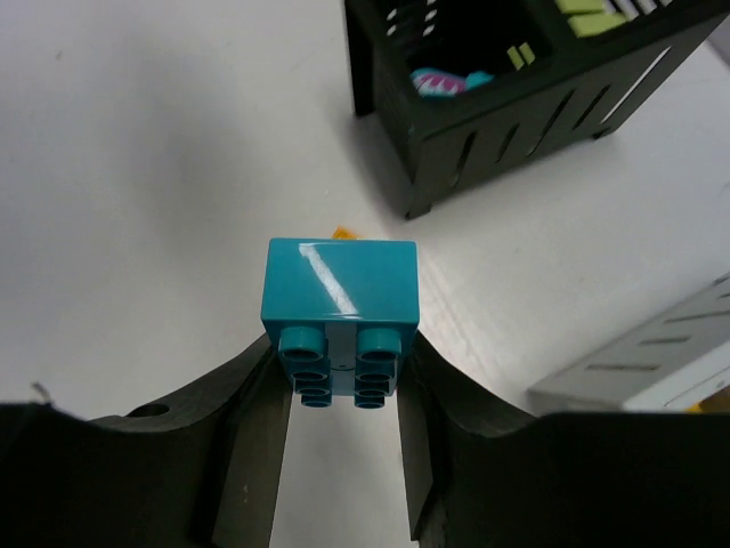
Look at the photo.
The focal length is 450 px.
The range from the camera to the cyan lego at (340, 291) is 3.7 inches.
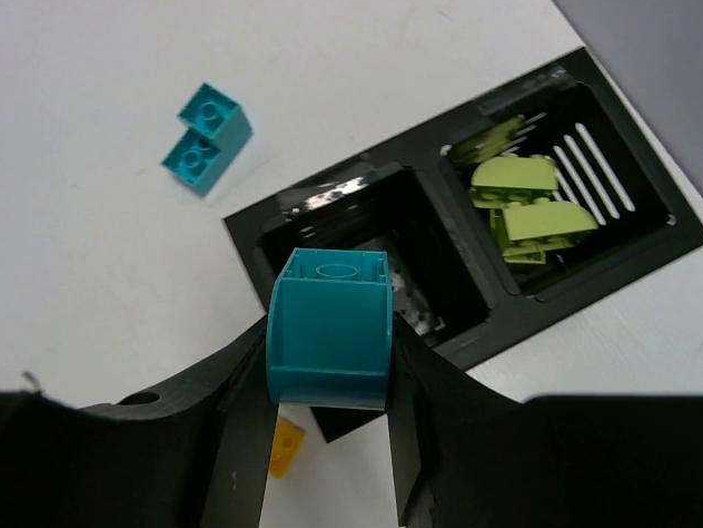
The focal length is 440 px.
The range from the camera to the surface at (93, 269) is 12.7 inches.
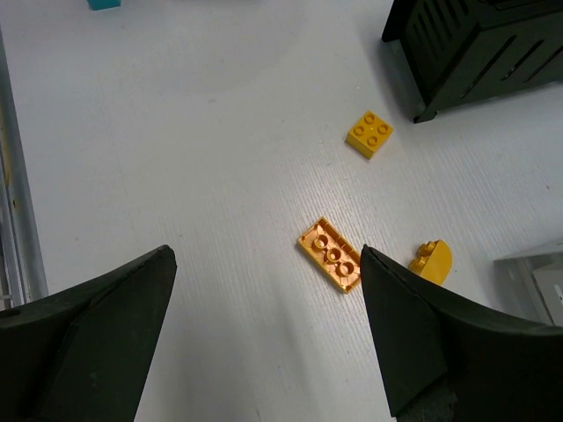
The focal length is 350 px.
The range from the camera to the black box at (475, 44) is 9.4 inches.
